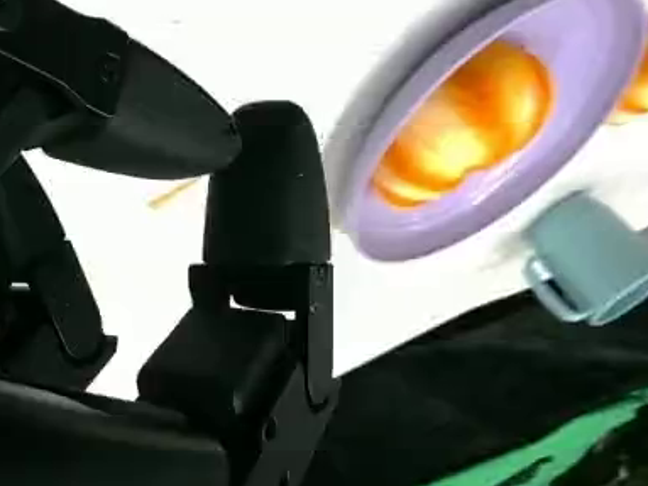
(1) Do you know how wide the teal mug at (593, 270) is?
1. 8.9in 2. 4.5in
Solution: 2
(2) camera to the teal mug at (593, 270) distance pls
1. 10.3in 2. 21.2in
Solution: 2
